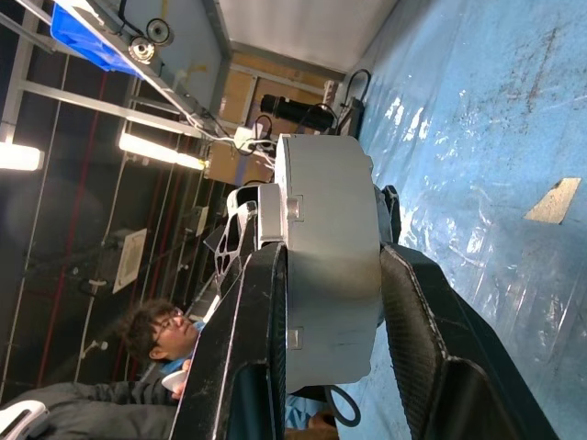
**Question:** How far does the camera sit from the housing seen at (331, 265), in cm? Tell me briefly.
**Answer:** The housing seen at (331, 265) is at a depth of 9.8cm.

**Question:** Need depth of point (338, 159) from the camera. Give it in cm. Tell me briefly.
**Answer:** In camera coordinates, point (338, 159) has a depth of 11.1cm.

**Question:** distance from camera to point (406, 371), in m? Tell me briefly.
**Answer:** Along the camera's viewing axis, point (406, 371) is 0.075m out.

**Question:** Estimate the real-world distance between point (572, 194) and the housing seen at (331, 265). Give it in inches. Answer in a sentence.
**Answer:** The housing seen at (331, 265) lies at a distance from point (572, 194) of about 5.7in.

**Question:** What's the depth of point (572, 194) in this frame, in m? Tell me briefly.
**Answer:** The distance from the camera to point (572, 194) is 0.171m.

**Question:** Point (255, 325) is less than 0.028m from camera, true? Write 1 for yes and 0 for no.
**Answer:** 0

